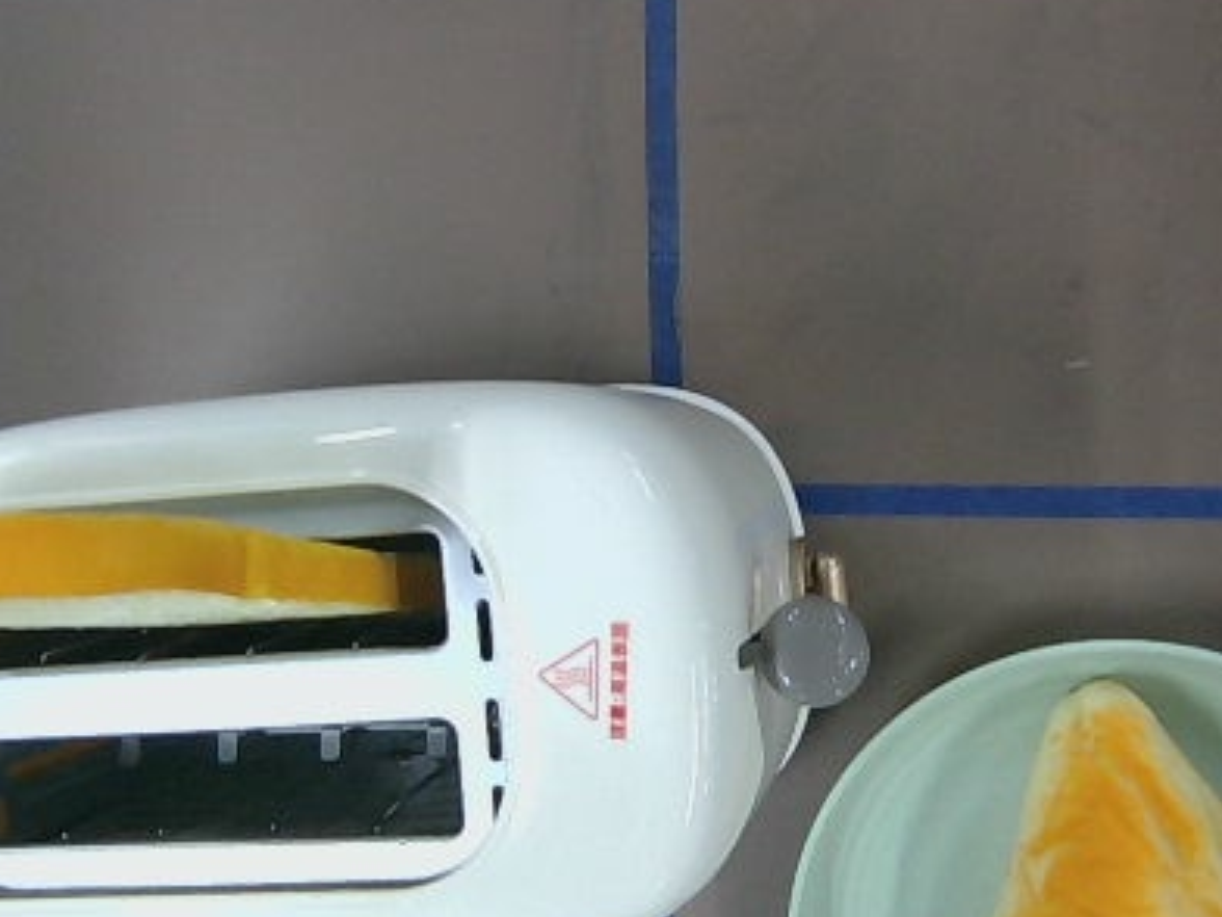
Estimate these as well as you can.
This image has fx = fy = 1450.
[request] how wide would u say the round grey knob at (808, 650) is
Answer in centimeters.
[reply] Roughly 2.4 cm
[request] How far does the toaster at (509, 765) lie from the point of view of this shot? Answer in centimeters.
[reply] Roughly 31.2 cm
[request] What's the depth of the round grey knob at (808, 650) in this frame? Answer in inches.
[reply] Roughly 12.5 in
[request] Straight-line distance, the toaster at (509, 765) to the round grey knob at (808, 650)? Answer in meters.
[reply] Roughly 0.070 m
